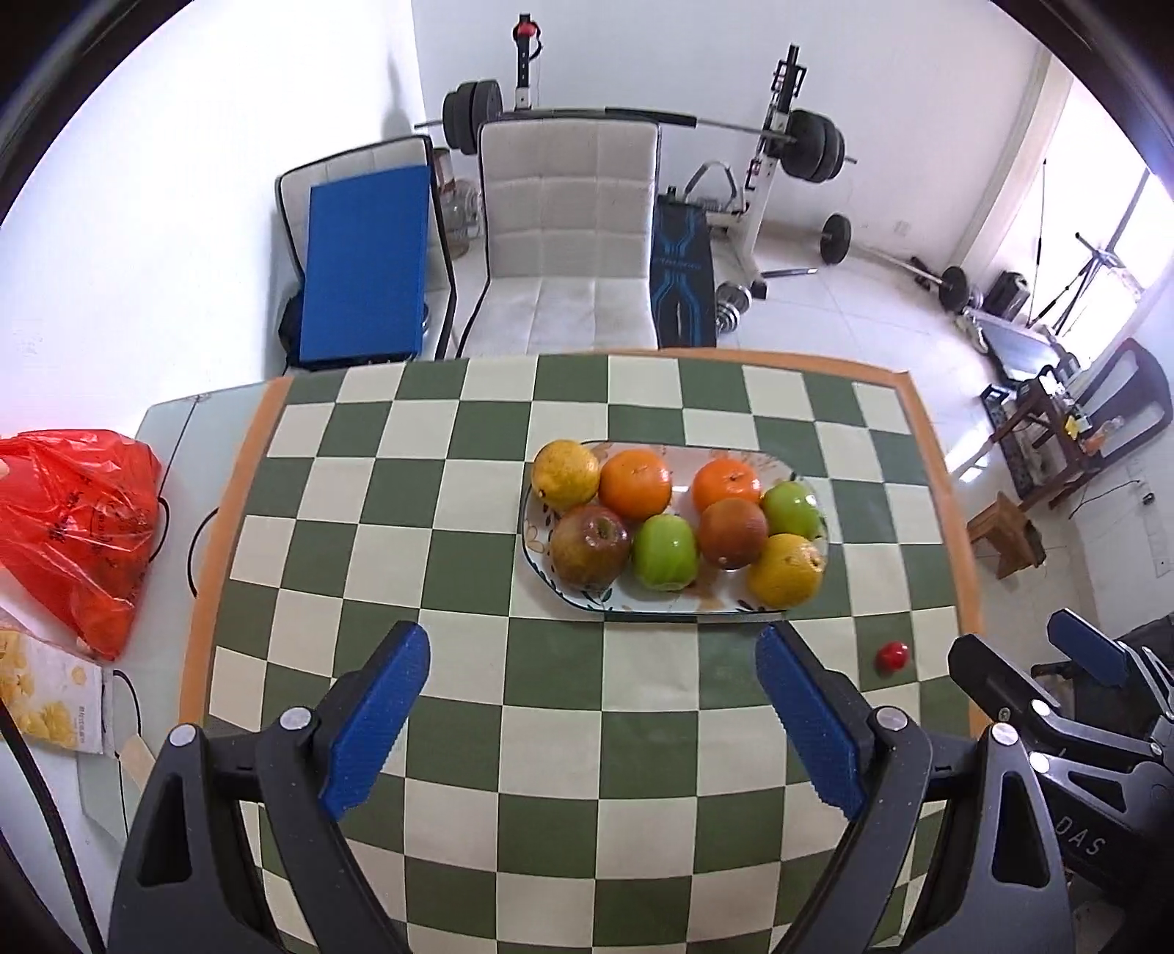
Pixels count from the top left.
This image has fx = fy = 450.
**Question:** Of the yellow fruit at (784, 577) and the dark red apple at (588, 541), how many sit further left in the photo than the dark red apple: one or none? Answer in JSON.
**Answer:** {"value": "none"}

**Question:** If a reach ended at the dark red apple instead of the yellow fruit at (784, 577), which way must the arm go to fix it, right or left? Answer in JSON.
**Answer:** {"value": "right"}

